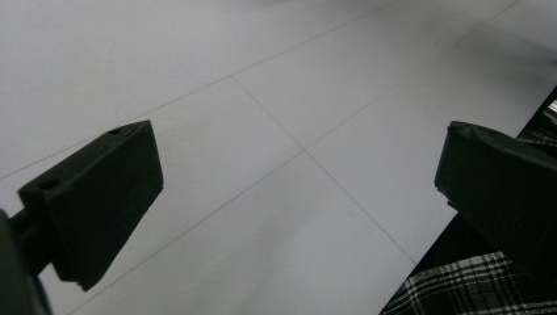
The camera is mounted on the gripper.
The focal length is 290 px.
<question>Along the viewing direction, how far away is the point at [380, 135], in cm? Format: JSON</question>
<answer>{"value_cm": 23.7}</answer>
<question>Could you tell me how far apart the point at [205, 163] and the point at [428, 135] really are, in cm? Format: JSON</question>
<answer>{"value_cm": 18.9}</answer>
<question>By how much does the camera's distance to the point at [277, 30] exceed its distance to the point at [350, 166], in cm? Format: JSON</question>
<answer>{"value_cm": 7.1}</answer>
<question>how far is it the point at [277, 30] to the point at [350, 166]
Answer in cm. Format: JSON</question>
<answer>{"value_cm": 16.1}</answer>
